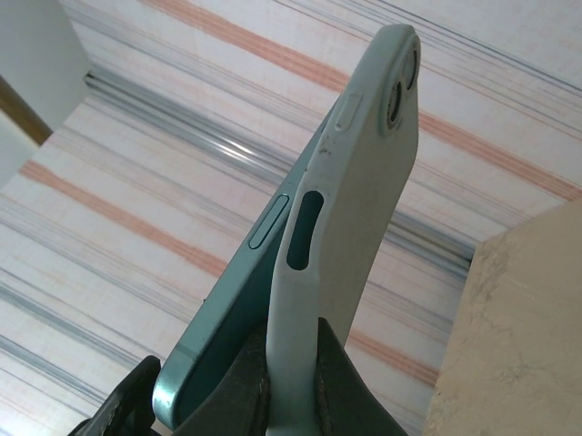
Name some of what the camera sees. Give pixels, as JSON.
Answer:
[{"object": "pale case", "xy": [364, 182]}]

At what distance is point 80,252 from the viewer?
2.337 ft

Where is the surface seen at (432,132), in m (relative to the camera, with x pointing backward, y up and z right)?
(-0.530, 0.124, 0.213)

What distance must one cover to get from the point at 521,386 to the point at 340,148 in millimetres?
487

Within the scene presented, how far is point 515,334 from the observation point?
0.49m

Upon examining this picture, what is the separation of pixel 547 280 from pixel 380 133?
0.49 m

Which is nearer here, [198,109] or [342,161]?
[342,161]

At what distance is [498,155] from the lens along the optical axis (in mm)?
508

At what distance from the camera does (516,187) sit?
0.54m

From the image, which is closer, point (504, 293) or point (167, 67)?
point (504, 293)

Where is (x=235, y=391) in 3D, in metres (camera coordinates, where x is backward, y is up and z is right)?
(-0.065, -0.032, -0.010)

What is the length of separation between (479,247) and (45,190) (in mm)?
903

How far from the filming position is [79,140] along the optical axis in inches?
31.43

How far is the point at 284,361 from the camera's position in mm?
76

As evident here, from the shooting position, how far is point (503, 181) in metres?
0.55

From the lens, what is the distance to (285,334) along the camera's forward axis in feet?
0.25

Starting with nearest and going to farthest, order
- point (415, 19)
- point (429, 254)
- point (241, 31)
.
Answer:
point (415, 19) < point (241, 31) < point (429, 254)

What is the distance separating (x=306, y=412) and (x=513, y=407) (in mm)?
487
